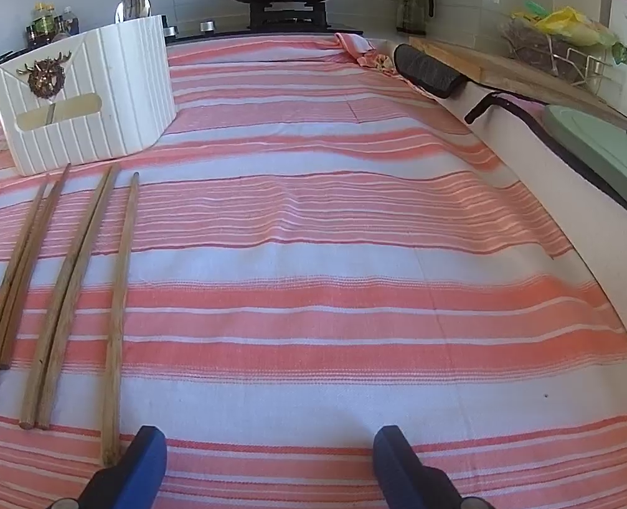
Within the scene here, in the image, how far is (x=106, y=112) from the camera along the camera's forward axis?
0.283 m

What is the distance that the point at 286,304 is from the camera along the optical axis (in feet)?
0.544

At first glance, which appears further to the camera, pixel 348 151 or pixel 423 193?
pixel 348 151

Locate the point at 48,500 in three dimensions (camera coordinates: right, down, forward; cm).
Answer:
(-9.0, 8.0, 8.6)

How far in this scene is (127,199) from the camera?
0.806 ft

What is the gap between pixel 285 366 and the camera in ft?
0.458

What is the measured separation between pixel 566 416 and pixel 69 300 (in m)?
0.230

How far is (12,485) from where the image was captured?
0.087 m

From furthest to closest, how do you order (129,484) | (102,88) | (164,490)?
(102,88) → (164,490) → (129,484)

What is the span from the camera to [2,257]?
0.195m

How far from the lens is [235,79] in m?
0.538

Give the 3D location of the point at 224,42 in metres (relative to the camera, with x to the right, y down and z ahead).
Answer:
(-0.151, -0.414, 0.636)

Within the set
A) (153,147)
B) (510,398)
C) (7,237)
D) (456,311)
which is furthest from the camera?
(153,147)

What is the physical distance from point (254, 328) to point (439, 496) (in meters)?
0.102

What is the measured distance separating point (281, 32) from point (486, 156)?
0.607m

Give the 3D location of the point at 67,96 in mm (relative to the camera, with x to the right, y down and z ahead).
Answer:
(-204, -151, 265)

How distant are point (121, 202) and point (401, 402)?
0.728ft

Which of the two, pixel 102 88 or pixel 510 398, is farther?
pixel 102 88

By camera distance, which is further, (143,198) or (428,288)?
(143,198)

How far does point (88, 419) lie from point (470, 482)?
0.457 feet

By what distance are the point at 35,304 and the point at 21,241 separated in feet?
0.256

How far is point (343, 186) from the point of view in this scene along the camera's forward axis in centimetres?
25.1

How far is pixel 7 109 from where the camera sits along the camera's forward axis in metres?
0.258
